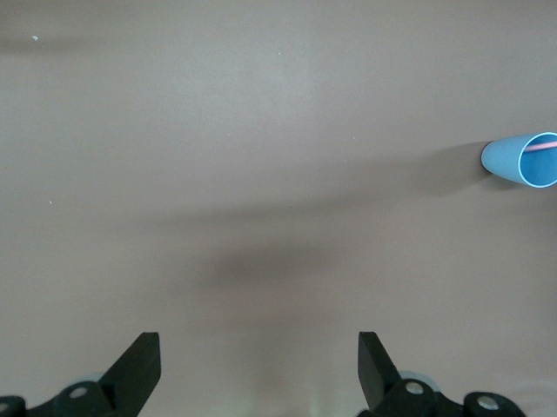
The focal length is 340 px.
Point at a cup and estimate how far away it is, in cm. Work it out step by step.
Position in the image: (509, 159)
Opposite edges: (518, 135), (518, 182)
Size in pixels = 182 - 135 = 47 px
True size ≈ 7.1 cm
Depth = focal length · true size / size in pixels = 340 · 7.1 / 47 = 51.4 cm
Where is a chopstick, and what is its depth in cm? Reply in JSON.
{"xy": [541, 146], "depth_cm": 50.9}
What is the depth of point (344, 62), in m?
0.52
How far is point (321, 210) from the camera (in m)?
0.57
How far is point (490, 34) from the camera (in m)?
0.52
